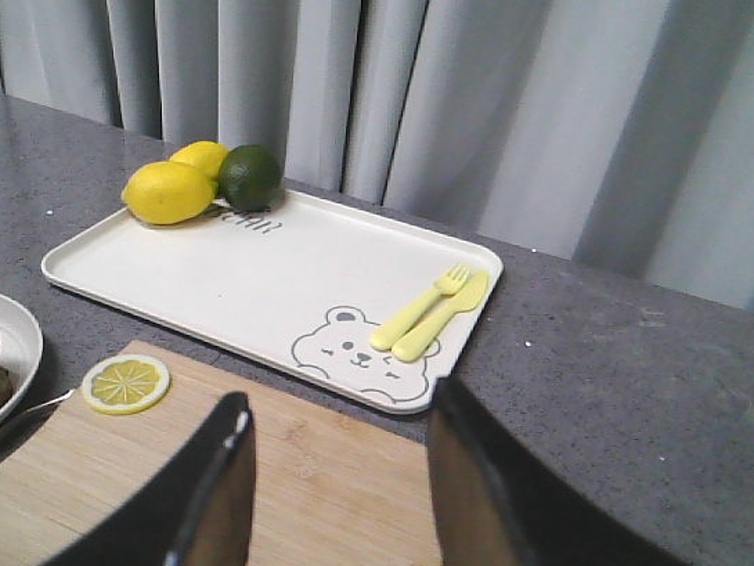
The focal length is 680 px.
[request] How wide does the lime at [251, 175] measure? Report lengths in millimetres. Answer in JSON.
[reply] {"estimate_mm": 69}
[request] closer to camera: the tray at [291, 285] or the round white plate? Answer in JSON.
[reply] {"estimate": "round white plate"}
